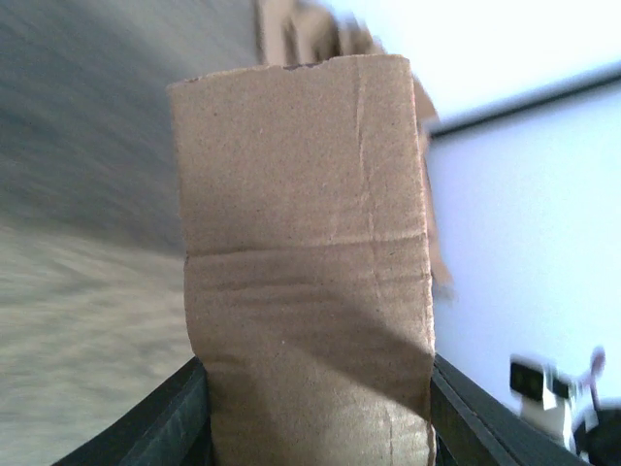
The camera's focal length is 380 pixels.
How far away does pixel 302,71 sit from the point where this was shot?
a) 0.604 m
b) 0.306 m
c) 0.154 m
d) 0.078 m
d
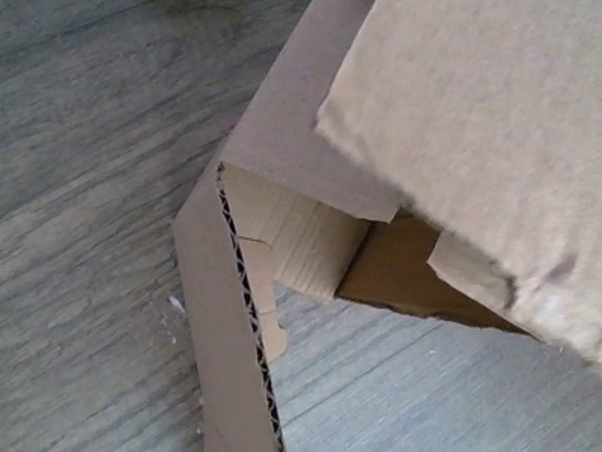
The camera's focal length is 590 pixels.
How far away does pixel 109,250 sit from the point where this was shot?
a) 0.551 m
b) 0.285 m
c) 0.147 m
b
